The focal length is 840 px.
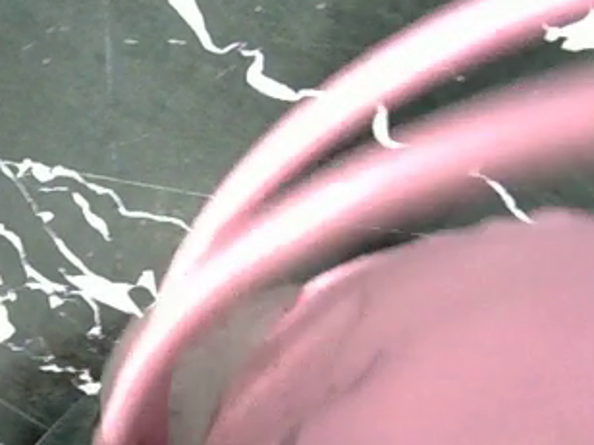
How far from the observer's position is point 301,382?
0.099 m

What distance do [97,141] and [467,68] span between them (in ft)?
0.238

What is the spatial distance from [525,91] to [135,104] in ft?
0.232

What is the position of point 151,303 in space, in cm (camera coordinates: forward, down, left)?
(18.4, 1.8, 3.3)

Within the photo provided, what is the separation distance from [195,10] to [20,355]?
100 mm

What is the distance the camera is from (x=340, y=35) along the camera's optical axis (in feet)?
0.487

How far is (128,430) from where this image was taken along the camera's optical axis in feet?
0.337

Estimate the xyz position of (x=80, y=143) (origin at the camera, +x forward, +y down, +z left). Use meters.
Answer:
(0.170, -0.016, 0.045)

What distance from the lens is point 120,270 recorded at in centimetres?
18.2

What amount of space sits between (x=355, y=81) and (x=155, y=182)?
4.6cm

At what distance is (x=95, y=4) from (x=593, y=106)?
88 millimetres

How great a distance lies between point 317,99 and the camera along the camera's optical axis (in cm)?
15.4

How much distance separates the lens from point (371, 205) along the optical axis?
159 mm

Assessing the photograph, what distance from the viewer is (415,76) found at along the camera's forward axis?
5.84 inches

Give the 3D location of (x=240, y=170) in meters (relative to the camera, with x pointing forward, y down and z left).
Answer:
(0.164, -0.010, 0.012)

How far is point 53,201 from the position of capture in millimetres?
178

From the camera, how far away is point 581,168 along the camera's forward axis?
0.487ft
